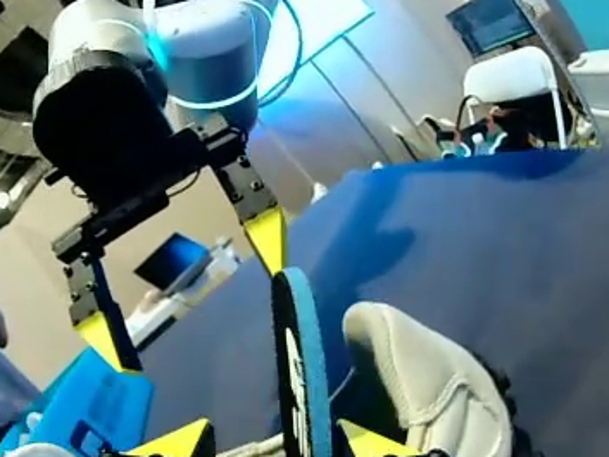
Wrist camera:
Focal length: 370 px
Query: How far away from the viewer does the surface at (392, 340) sit? Tell me briefly.
Result: The distance from the camera to the surface at (392, 340) is 0.104 meters.
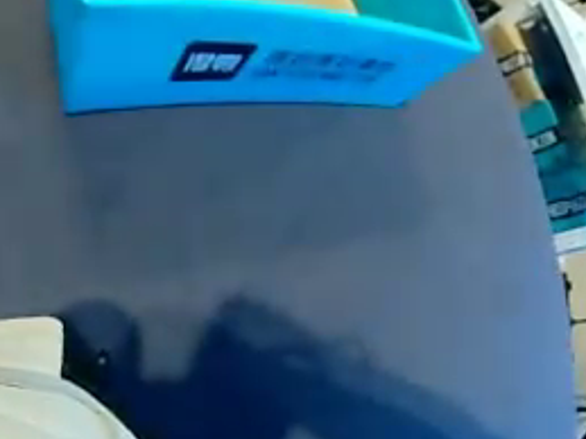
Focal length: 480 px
Query: How far away from the viewer does the surface at (530, 32) sit? Tell me briefly.
Result: The distance from the camera to the surface at (530, 32) is 1.398 meters.
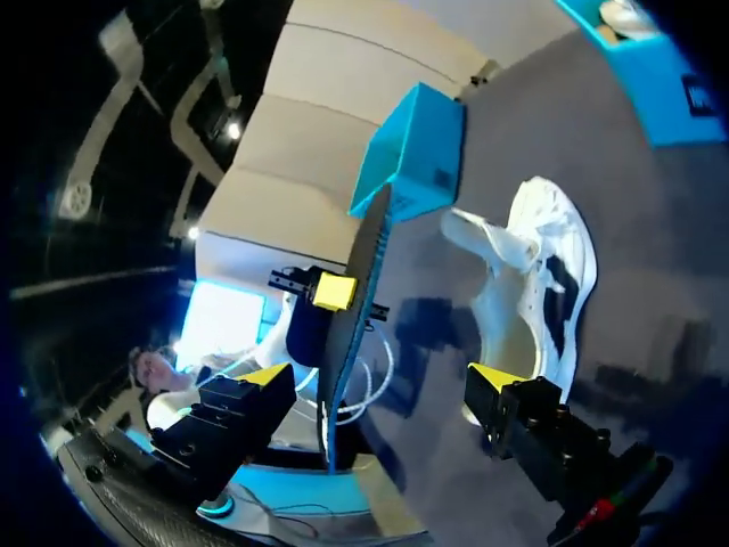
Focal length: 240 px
Query: How far away from the viewer does the shoe at pixel (535, 275) sit? Tell me briefly.
Result: The distance from the camera to the shoe at pixel (535, 275) is 0.179 meters.
